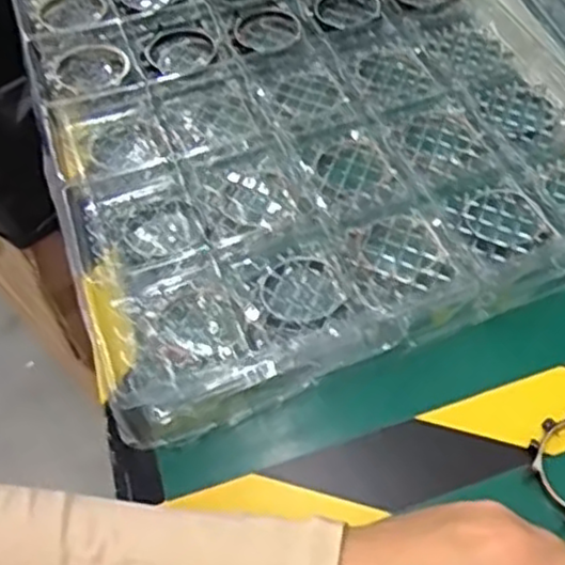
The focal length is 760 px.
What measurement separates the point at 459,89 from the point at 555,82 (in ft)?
0.20

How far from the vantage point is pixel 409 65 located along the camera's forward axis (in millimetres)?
493

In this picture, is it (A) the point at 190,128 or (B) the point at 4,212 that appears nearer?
(A) the point at 190,128

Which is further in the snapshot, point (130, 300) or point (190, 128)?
point (190, 128)

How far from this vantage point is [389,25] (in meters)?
0.51

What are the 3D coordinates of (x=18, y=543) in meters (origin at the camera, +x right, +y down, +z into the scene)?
(-0.095, 0.095, 0.296)

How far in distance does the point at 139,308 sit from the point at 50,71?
0.651ft

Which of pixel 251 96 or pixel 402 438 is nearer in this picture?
pixel 402 438

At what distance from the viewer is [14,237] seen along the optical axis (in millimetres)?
814

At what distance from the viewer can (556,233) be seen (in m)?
0.39

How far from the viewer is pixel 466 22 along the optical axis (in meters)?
0.51

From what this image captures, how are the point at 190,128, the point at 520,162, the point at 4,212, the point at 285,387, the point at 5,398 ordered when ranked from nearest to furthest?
the point at 285,387, the point at 520,162, the point at 190,128, the point at 4,212, the point at 5,398

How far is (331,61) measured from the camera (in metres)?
0.49

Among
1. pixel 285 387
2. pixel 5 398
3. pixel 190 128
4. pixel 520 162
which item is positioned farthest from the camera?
pixel 5 398

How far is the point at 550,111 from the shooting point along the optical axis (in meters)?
0.45

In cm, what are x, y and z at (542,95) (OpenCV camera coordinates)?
(16.3, -11.8, 46.1)

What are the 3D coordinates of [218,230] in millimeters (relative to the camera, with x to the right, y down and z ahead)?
(-34, -29, 416)

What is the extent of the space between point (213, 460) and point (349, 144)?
199 mm

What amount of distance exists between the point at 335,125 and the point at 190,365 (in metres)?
0.18

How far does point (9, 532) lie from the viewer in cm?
30.1

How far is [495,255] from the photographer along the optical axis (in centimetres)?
38.8

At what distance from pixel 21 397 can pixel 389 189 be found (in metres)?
1.07

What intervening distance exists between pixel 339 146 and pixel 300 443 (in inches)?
6.88
